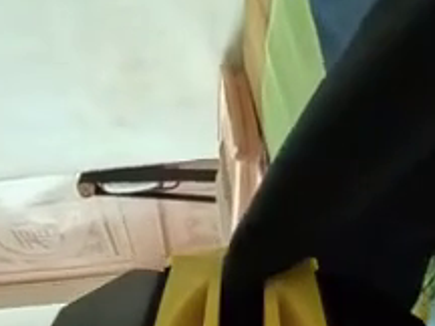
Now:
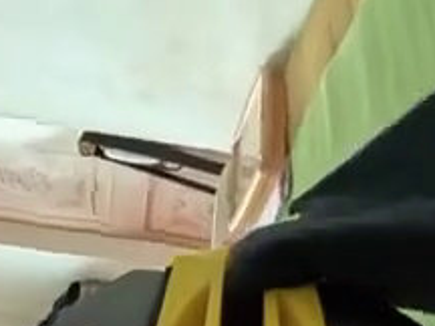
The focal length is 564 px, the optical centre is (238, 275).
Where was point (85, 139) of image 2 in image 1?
[83, 181]
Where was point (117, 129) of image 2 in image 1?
[110, 162]
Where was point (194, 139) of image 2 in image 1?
[183, 153]
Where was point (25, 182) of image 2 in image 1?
[41, 239]
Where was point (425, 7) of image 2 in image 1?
out of view
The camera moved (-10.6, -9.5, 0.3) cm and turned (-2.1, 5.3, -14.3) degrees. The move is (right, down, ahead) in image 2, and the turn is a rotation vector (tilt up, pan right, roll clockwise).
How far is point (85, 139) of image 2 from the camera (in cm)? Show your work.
Same point in image 1: (83, 181)
Lens distortion: too large to triangulate
Depth ~ 218.2 cm
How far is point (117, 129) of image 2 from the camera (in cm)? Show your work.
Same point in image 1: (110, 162)
Lens distortion: small
Corrected for the turn = (110, 162) rotated by (2.1, -5.3, 14.3) degrees = (89, 102)
Disparity in x = 89 - 117 = -28 px
Pixels from centre = 89 - 238 = -149 px
Depth = (focal length * move right - pixels from centre * move ahead) / disparity = (564 * (-10.6) - (-149) * 0.3) / (-28) = (-5978.4 - (-44.7)) / (-28) = -5933.7 / (-28) = 211.9 cm
